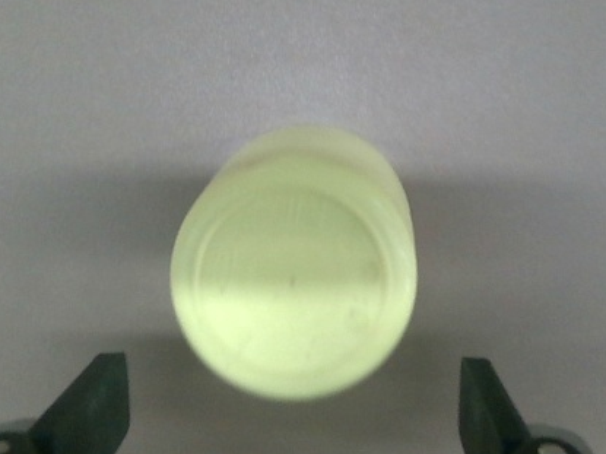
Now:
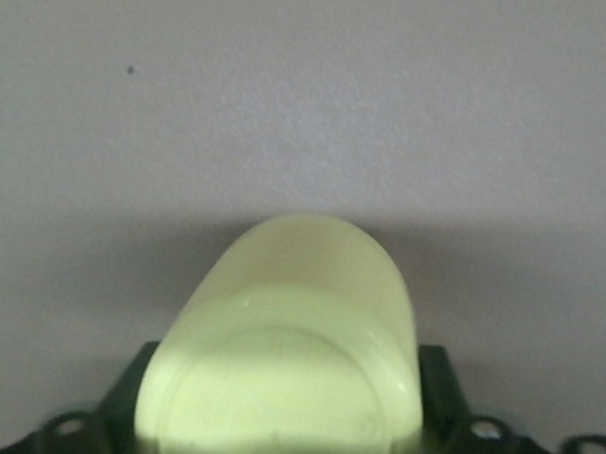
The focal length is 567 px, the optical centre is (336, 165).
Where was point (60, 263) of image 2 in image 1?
[85, 168]
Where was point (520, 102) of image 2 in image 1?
[509, 12]
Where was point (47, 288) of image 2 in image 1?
[73, 191]
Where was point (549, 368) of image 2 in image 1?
[533, 253]
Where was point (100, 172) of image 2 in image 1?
[118, 83]
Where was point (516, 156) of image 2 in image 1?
[504, 62]
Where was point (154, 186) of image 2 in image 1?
[169, 94]
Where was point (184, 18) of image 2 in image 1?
out of view
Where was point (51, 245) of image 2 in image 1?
[75, 152]
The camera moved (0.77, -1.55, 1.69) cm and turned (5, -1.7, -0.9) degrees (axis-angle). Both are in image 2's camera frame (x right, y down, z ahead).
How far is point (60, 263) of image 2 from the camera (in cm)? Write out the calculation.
Match in image 1: (85, 168)
Lens distortion: small
With the camera's turn undone = (85, 168) rotated by (-5, 1.7, 0.9) degrees = (104, 213)
Shift in y = 213 - 263 = -50 px
Pixels from centre = 213 - 165 = 48 px
Depth = (focal length * move down - pixels from centre * move ahead) / shift = (567 * (-1.55) - 48 * 1.69) / (-50) = (-878.85 - 81.12) / (-50) = -959.97 / (-50) = 19.2 cm
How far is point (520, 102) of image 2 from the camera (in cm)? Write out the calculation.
Match in image 1: (509, 12)
Lens distortion: small
With the camera's turn undone = (509, 12) rotated by (-5, 1.7, 0.9) degrees = (526, 66)
Shift in y = 66 - 102 = -36 px
Pixels from centre = 66 - 165 = -99 px
Depth = (focal length * move down - pixels from centre * move ahead) / shift = (567 * (-1.55) - (-99) * 1.69) / (-36) = (-878.85 - (-167.31)) / (-36) = -711.54 / (-36) = 19.8 cm
